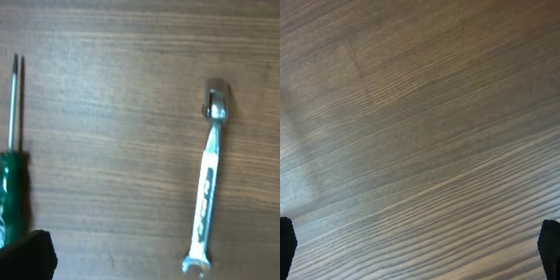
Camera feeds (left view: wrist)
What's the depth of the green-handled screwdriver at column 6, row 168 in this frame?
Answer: 8.8 inches
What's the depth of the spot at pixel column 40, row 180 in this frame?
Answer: 9.3 inches
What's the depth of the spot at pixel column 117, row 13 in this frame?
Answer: 8.5 inches
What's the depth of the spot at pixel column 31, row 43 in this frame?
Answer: 9.0 inches
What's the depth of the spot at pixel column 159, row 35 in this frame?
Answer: 8.4 inches
